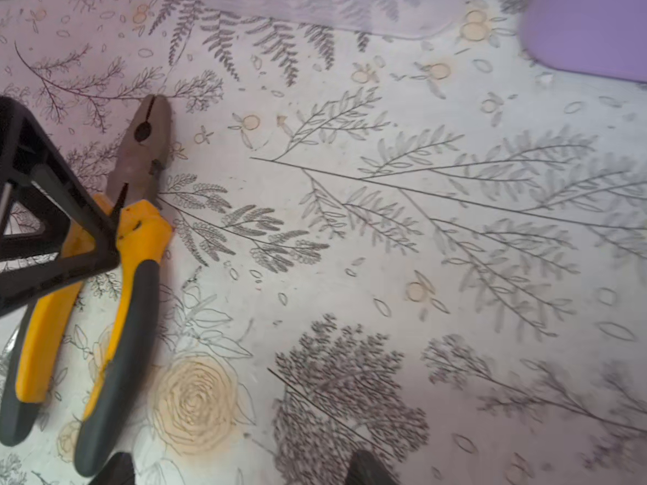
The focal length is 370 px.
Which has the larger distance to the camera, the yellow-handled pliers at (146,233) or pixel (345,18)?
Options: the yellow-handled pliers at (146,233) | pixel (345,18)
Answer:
pixel (345,18)
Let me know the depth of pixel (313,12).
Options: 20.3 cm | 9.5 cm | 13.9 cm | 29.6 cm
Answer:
20.3 cm
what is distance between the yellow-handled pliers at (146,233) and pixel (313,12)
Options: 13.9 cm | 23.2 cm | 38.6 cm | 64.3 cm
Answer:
13.9 cm
